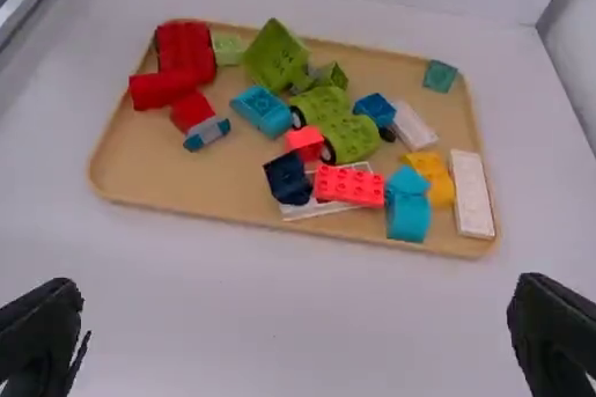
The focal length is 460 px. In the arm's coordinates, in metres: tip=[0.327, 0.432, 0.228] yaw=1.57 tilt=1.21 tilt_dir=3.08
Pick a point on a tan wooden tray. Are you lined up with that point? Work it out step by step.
Tan wooden tray: at (140, 167)
Going straight down, the gripper lands: below the image
Offset right in the image ≈ -0.109 m
Offset up in the image ≈ 0.225 m
Image right, in the arm's axes = (cos(yaw), sin(yaw)) = (cos(1.57), sin(1.57)) = (0.001, 1.000)
Image up, in the arm's axes = (-sin(yaw), cos(yaw)) = (-1.000, 0.001)
Move = offset right · image right + offset up · image up = -0.109 · (0.001, 1.000) + 0.225 · (-1.000, 0.001) = (-0.225, -0.109) m
Goal = tip + move = (0.327, 0.432) + (-0.225, -0.109) = (0.102, 0.323) m
Length of the move = √((-0.225)² + (-0.109)²) = 0.250 m
Lined up (within 0.02 m)? 0.250 ≥ 0.02, so no
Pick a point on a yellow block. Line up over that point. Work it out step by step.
Yellow block: at (428, 163)
Going straight down, the gripper lands: below the image
Offset right in the image ≈ 0.165 m
Offset up in the image ≈ 0.245 m
Image right, in the arm's axes = (cos(yaw), sin(yaw)) = (cos(1.57), sin(1.57)) = (0.001, 1.000)
Image up, in the arm's axes = (-sin(yaw), cos(yaw)) = (-1.000, 0.001)
Move = offset right · image right + offset up · image up = 0.165 · (0.001, 1.000) + 0.245 · (-1.000, 0.001) = (-0.245, 0.165) m
Goal = tip + move = (0.327, 0.432) + (-0.245, 0.165) = (0.082, 0.597) m
Length of the move = √((-0.245)² + 0.165²) = 0.295 m
Already lined up (within 0.02 m)? 0.295 ≥ 0.02, so no
